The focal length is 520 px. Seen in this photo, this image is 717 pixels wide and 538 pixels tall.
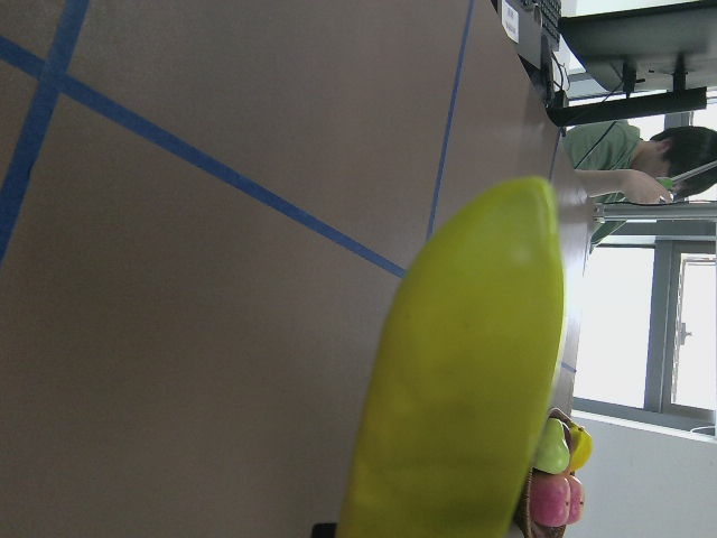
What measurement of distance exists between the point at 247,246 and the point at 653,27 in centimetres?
78.1

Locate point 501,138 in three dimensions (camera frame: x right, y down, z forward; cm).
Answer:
(20.1, -18.7, 73.4)

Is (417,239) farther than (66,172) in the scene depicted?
Yes

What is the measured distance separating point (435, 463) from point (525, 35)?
979 mm

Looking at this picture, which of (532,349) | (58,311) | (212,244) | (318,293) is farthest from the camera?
(318,293)

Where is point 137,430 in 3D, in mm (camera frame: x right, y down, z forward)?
(-125, 90, 294)

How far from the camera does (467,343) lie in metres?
0.099

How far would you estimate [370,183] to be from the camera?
47.1cm

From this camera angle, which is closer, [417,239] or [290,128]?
[290,128]

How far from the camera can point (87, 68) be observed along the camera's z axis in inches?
10.28

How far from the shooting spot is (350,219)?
1.477 feet

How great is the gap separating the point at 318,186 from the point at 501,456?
334 mm

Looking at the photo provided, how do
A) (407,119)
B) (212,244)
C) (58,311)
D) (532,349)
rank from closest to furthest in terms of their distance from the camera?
(532,349) → (58,311) → (212,244) → (407,119)

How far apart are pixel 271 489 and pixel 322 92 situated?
0.306 meters

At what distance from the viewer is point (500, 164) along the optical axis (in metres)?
0.735

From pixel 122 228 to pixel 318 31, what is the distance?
225mm

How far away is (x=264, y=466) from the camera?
0.379 metres

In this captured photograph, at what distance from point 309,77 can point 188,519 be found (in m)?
0.319

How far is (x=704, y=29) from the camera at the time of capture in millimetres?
792

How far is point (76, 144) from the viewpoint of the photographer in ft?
0.847

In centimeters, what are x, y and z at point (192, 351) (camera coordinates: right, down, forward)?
(-10.3, 5.0, 32.2)

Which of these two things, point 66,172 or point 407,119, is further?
point 407,119

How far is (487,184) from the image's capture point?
70.1cm
